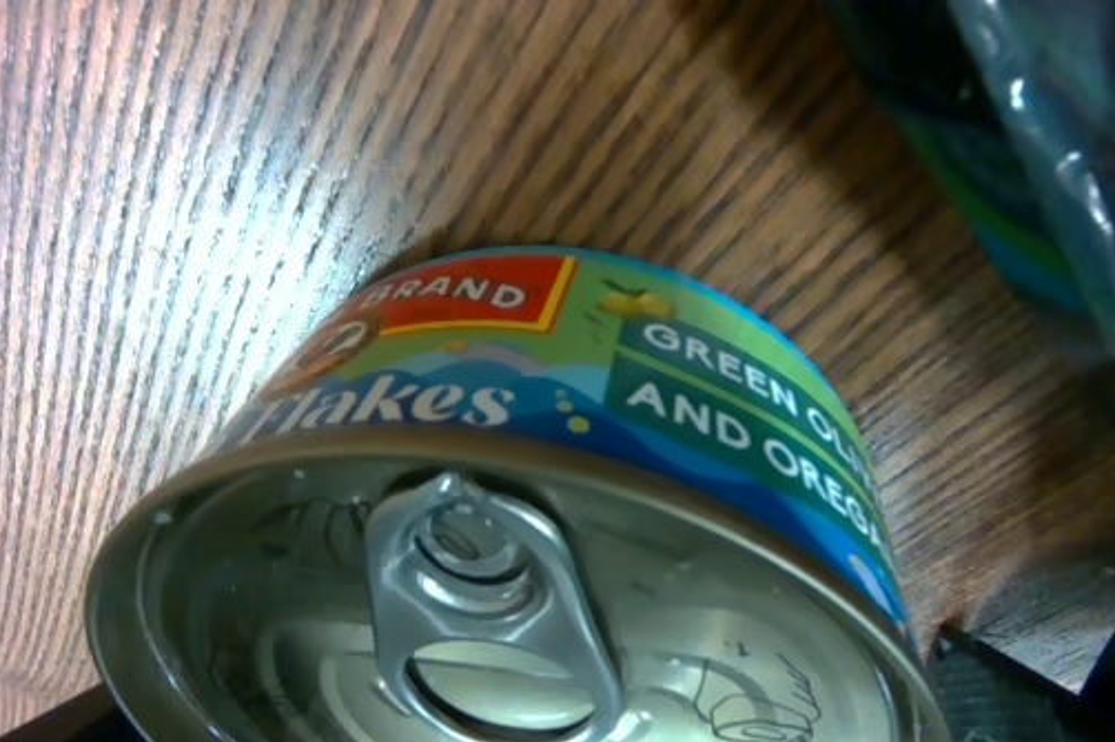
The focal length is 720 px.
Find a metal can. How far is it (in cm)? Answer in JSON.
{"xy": [499, 574], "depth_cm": 5.4}
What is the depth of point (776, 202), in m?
0.065
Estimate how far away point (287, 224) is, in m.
0.074
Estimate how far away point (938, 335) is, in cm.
7.0
